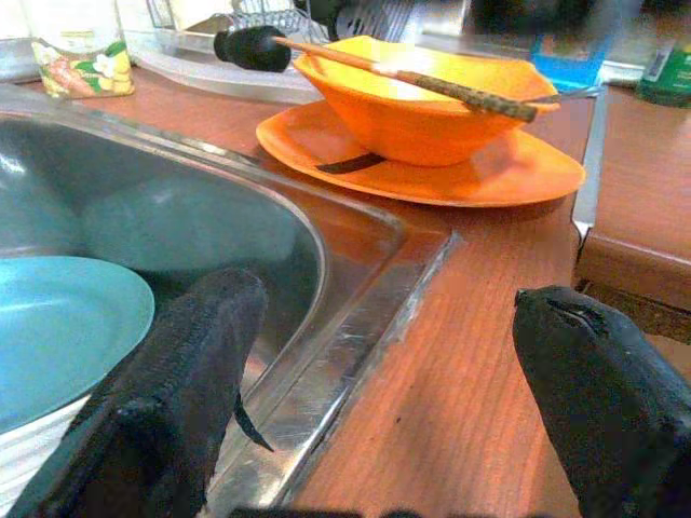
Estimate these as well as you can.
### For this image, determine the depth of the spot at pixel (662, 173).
14.6 in.

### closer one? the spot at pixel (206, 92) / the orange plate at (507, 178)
The orange plate at (507, 178).

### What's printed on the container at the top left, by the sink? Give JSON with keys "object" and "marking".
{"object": "container", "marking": "floral print"}

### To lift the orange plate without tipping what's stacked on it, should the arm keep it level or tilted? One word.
Level

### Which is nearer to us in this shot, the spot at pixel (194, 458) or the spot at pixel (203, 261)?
The spot at pixel (194, 458).

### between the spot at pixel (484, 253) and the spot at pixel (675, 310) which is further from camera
The spot at pixel (675, 310).

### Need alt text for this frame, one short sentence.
A gripper reaches over the edge of a metal sink, with orange and teal dishes in view.

